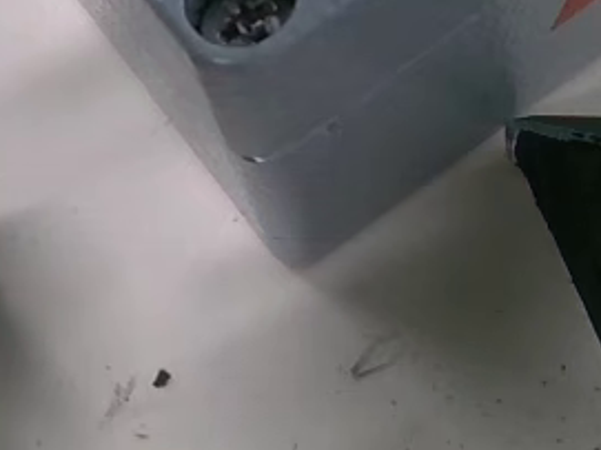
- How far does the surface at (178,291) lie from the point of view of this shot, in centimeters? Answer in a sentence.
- The surface at (178,291) sits about 10.9 cm away.
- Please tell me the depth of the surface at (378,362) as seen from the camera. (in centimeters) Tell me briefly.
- 10.6 cm from the camera.
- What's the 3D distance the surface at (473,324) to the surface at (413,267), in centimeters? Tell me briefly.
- Close to 0.9 cm.
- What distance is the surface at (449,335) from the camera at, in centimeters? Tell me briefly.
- Somewhere near 10.7 cm.
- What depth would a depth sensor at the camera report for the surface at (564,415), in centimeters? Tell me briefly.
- About 10.4 cm.
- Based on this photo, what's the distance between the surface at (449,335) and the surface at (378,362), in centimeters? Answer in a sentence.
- I get 0.9 cm.
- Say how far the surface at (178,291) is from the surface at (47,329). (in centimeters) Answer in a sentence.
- My estimate is 1.7 cm.
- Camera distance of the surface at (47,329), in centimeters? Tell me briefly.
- Close to 10.8 cm.
